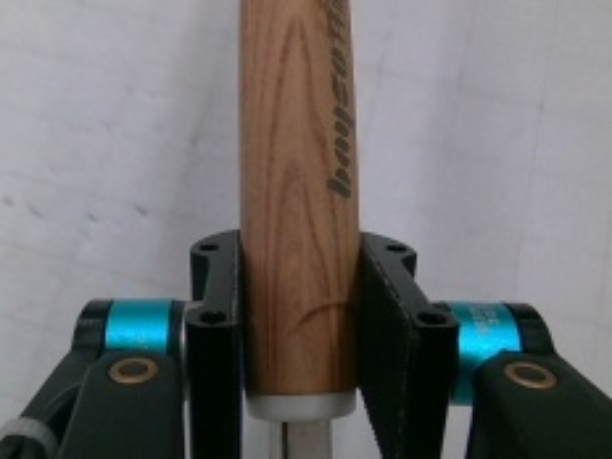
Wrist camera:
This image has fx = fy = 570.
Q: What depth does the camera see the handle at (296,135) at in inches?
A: Around 3.4 inches.
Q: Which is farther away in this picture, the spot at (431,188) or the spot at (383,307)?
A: The spot at (431,188), I'd say.
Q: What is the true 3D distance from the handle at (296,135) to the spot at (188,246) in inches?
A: About 3.2 inches.
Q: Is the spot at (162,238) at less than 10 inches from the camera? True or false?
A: true
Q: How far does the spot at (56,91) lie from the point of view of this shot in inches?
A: Roughly 6.6 inches from the viewpoint.
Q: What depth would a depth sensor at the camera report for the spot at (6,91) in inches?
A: Roughly 6.5 inches from the viewpoint.
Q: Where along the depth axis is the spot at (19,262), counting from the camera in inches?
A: Maybe 6.0 inches.
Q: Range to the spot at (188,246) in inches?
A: Roughly 6.2 inches.
